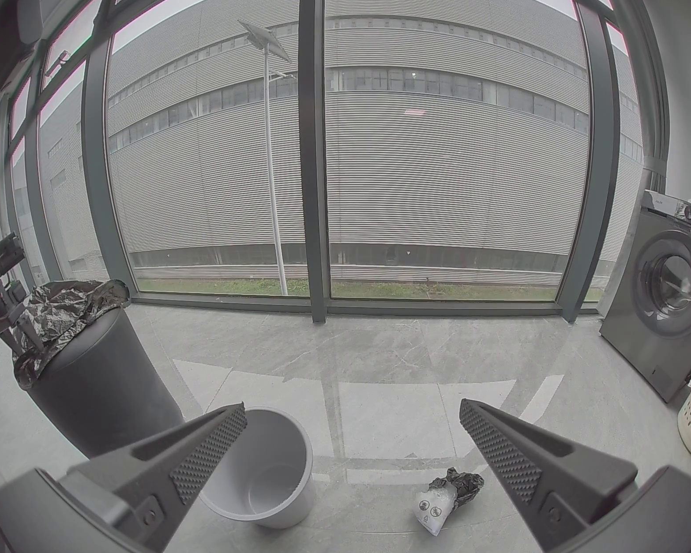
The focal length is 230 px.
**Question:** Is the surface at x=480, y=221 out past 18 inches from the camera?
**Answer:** Yes

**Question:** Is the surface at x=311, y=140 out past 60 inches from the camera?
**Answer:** No

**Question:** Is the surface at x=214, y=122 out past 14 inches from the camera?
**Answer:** Yes

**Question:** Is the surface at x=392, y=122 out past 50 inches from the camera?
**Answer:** No

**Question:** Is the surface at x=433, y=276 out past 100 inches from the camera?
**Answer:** No

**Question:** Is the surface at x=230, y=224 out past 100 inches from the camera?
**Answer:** No

